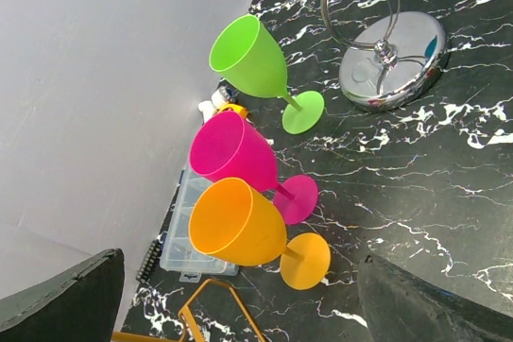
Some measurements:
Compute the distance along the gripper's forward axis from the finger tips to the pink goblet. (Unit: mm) About 242 millimetres
